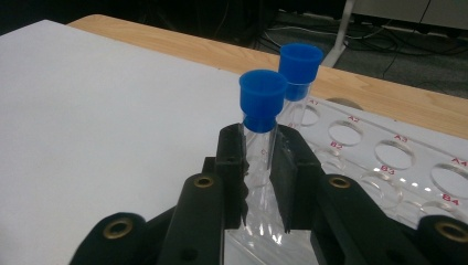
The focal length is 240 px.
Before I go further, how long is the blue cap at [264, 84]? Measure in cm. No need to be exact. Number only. 2
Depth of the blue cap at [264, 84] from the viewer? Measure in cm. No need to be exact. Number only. 7
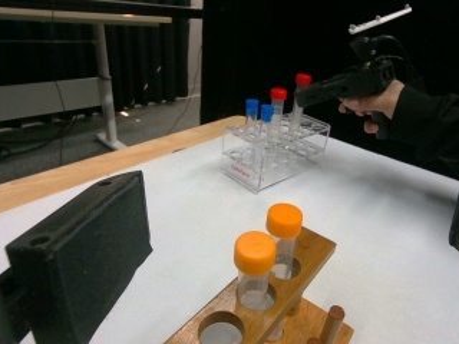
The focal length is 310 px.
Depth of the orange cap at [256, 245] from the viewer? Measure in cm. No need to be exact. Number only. 15
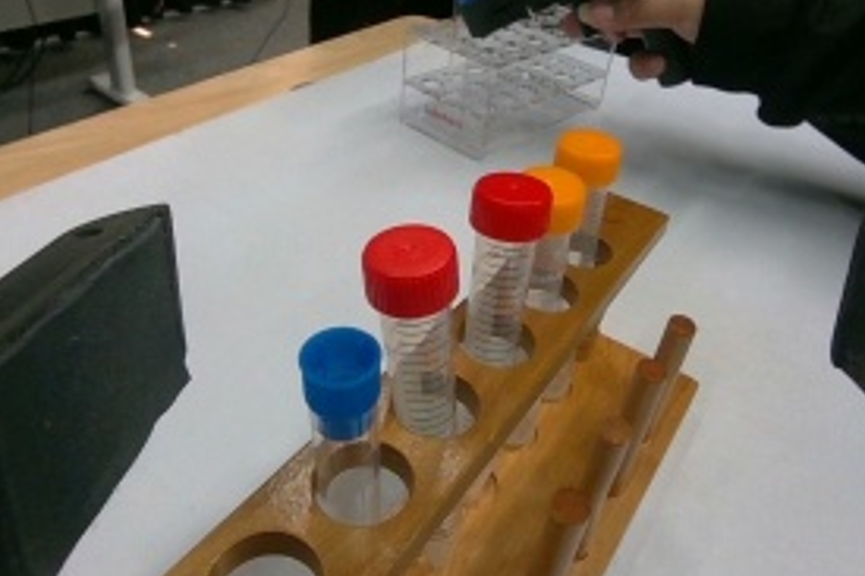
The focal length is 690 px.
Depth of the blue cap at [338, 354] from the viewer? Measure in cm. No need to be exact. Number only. 14
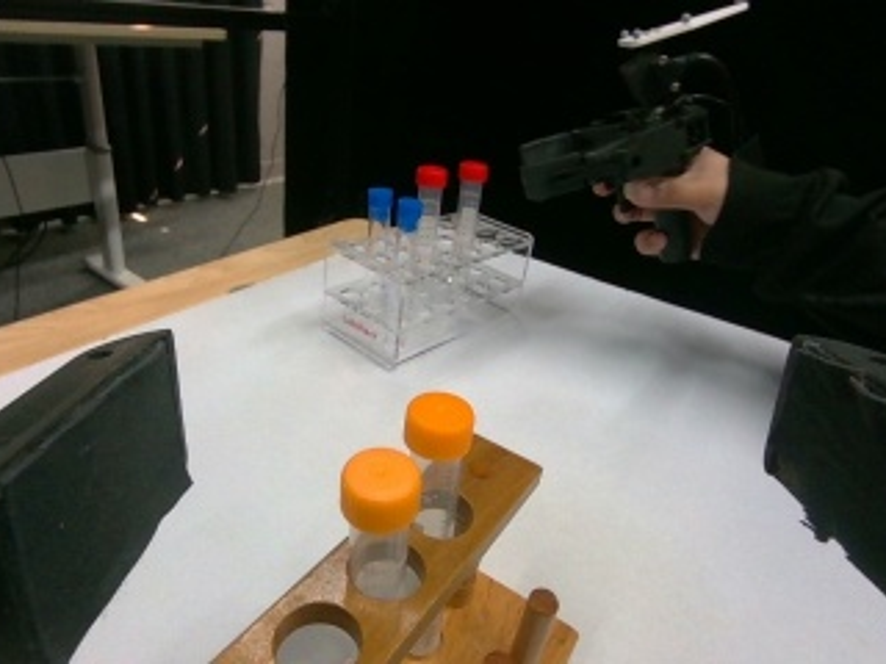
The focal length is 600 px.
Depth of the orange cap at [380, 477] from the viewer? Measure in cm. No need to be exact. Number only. 15
